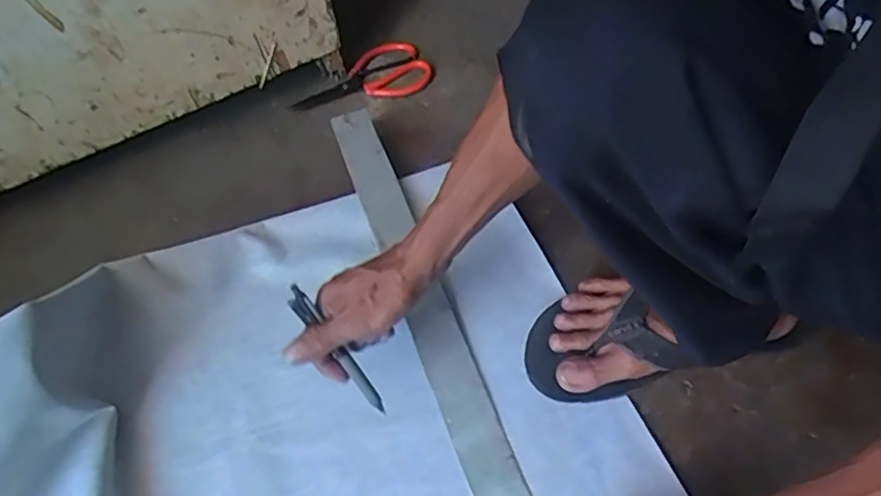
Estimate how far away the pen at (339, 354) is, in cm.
53.6
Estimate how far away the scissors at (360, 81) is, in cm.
86.5
